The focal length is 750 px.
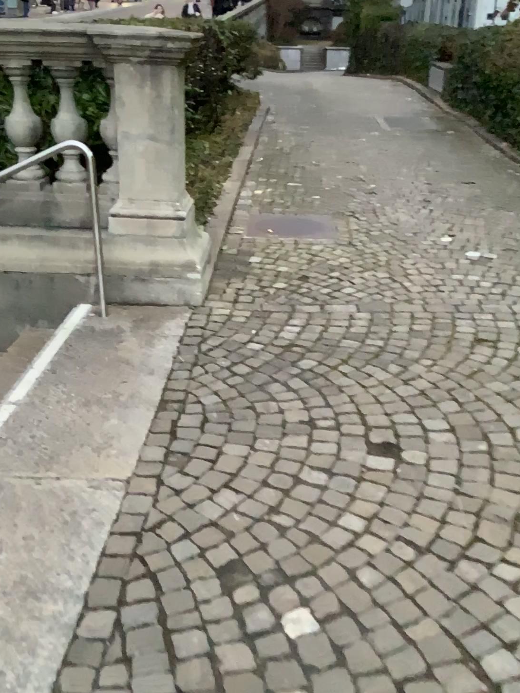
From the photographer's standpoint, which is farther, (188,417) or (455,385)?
(455,385)

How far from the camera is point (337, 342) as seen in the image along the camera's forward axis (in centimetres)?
380

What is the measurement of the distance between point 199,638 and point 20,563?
604 millimetres

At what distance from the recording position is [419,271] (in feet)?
15.7

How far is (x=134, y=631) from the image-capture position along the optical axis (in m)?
2.01

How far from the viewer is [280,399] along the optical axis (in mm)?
3248

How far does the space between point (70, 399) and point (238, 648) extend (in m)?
1.54

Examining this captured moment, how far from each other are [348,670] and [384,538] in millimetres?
542

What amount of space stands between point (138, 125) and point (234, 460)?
2084mm

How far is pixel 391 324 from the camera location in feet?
13.1

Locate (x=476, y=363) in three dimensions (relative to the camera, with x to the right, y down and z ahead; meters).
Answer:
(1.03, 0.08, 3.56)

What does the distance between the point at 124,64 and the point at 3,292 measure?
143cm

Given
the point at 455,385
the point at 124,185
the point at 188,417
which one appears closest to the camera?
the point at 188,417

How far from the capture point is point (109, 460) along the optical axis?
109 inches

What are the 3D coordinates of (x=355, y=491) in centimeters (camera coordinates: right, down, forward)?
(33, 50, 263)

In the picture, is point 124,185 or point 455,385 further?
point 124,185

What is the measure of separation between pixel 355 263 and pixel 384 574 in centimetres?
295

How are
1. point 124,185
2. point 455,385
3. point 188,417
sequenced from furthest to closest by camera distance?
1. point 124,185
2. point 455,385
3. point 188,417

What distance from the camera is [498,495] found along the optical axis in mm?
2588

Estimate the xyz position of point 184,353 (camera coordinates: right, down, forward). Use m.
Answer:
(-0.36, 0.03, 3.65)

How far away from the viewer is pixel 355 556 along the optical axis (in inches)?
91.3

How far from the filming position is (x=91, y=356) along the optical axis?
3.60m
